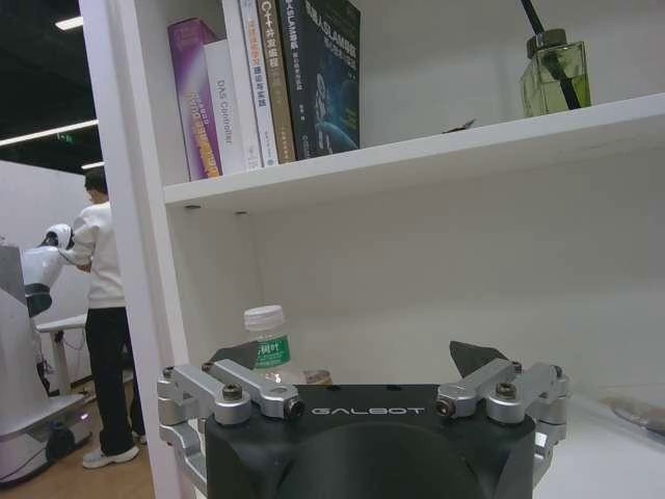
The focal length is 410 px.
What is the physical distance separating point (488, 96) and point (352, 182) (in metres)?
0.277

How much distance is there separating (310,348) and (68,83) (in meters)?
6.150

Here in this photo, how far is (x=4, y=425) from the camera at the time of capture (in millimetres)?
2089

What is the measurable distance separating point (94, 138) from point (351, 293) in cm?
702.8

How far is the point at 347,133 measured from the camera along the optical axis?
579mm

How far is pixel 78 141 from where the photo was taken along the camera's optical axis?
5.963 metres

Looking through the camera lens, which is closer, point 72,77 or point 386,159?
point 386,159

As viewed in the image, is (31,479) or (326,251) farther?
(31,479)

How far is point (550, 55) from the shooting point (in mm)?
440

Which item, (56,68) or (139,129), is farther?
(56,68)

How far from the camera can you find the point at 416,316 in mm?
623

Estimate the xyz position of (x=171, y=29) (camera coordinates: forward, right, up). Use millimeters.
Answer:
(484, -195, 269)

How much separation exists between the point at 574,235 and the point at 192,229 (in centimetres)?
51.5

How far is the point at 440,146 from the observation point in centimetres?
37.8

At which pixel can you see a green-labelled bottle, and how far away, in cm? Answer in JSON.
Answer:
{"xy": [268, 348], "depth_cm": 40.3}

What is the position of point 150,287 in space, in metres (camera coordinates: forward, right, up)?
(0.708, -0.322, -0.056)

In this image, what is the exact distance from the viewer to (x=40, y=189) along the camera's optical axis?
3770 mm

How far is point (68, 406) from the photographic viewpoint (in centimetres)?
240.8
